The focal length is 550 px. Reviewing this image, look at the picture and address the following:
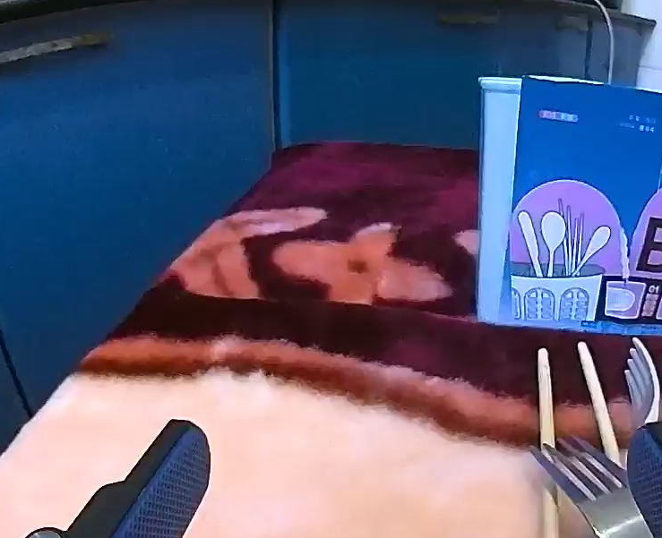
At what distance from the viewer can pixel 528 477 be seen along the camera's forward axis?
6.47 inches

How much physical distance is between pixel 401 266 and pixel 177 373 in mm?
146

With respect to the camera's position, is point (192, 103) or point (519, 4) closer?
point (192, 103)

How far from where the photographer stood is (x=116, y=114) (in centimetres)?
52.7

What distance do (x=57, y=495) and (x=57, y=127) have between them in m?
0.426

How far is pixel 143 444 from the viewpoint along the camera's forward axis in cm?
19.1

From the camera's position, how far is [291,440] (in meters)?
0.190

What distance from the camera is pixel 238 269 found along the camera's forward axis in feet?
1.097

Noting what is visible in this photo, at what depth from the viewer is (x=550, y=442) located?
171 mm

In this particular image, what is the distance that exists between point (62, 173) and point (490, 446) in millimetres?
491

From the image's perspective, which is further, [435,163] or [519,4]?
[519,4]

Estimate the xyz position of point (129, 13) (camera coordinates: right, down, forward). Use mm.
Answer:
(-213, -254, 494)

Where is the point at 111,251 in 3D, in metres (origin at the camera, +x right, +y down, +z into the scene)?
(-0.242, -0.019, 0.574)

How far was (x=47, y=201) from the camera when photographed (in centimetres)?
50.7

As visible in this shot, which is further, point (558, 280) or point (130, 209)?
point (130, 209)

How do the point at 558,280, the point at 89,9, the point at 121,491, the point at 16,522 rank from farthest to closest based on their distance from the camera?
the point at 89,9 > the point at 558,280 > the point at 16,522 > the point at 121,491

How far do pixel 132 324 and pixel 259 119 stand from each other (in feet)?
1.408

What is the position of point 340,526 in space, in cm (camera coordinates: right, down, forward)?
(0.1, 7.8, 15.5)

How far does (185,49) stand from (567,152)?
46.5 cm

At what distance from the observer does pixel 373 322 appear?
25.7 cm

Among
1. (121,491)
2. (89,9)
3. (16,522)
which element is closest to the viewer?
(121,491)

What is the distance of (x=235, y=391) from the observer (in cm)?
21.7

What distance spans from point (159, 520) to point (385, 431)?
0.115 metres
